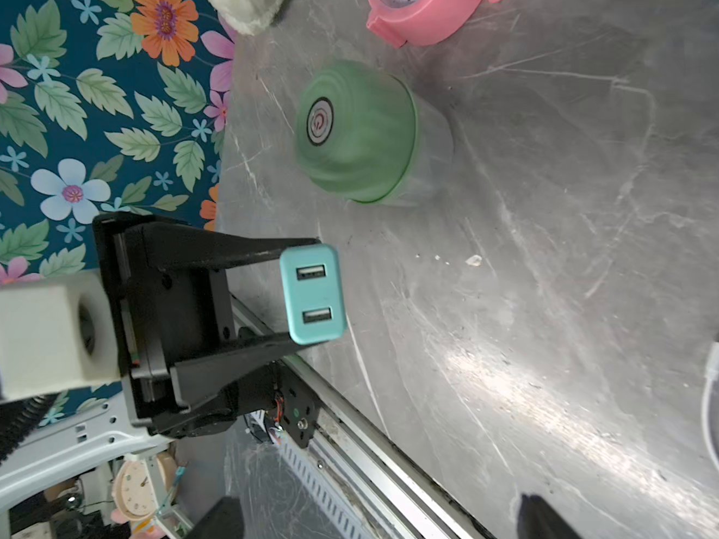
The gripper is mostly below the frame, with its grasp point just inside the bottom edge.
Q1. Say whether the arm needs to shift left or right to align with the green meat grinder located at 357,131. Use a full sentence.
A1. Aligning the TCP with the green meat grinder located at 357,131 requires a shift to the left.

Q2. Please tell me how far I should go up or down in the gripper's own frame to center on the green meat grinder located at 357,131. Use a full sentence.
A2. The up/down move of the end effector in its own frame that lines it up with the green meat grinder located at 357,131 is 7.7 centimeters up.

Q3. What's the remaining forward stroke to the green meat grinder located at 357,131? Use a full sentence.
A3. The green meat grinder located at 357,131 lies ahead of the gripper tips, along the gripper axis, by 19.8 centimeters.

